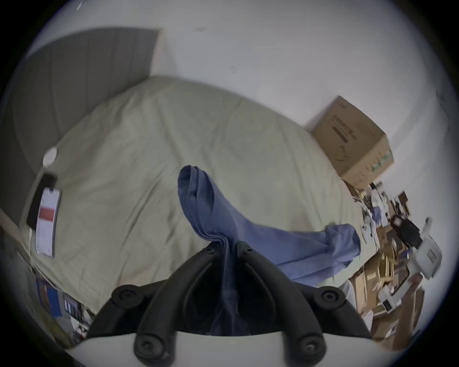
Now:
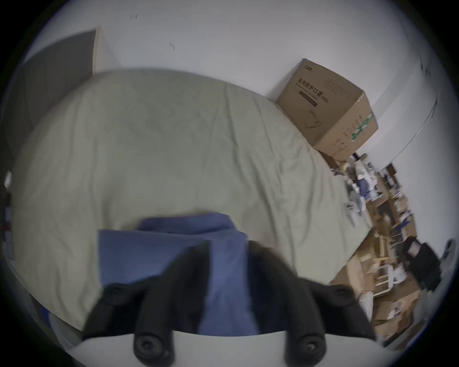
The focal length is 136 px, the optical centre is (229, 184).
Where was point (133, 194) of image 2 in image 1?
[253, 205]
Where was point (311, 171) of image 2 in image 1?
[340, 198]
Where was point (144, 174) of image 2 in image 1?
[256, 191]
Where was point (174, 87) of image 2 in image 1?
[243, 114]
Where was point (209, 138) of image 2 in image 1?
[284, 169]
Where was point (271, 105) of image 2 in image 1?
[309, 136]
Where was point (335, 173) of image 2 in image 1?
[355, 200]
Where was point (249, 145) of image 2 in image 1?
[306, 177]
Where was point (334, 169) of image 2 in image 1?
[354, 196]
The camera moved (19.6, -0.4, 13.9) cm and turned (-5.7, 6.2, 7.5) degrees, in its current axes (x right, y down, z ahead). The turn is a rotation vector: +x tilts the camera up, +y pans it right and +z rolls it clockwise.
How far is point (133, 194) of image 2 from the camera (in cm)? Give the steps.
Match in image 1: (253, 205)
Lens distortion: too large to triangulate
Estimated depth ≈ 20.2 cm
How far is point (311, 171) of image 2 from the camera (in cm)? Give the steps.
Match in image 1: (340, 198)
Lens distortion: too large to triangulate
Estimated depth ≈ 50.2 cm
